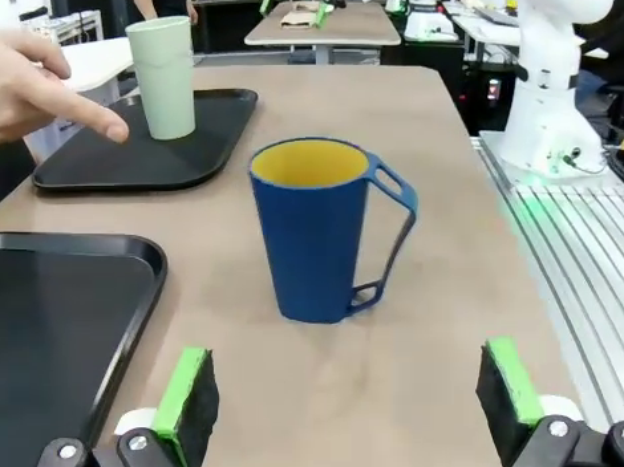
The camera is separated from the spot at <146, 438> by 94 millimeters.
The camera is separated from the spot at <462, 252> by 408 millimeters.
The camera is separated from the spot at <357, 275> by 387 millimeters.
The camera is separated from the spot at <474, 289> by 366 millimeters.
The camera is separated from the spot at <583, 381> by 440 millimeters.
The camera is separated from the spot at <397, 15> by 2220 millimeters.
